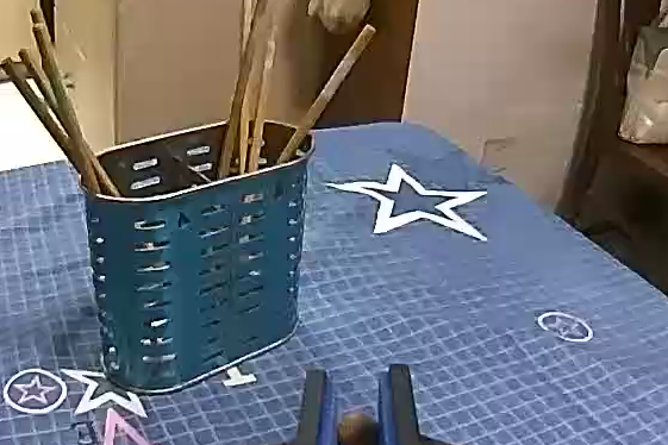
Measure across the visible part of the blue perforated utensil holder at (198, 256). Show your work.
True size ≈ 16.8 cm
Edge pixels: (179, 387), (202, 128)
Size in pixels = √((202 − 179)² + (387 − 128)²) = 260 px
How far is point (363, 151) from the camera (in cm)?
79.4
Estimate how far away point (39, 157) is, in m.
2.230
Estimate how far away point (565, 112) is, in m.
1.918
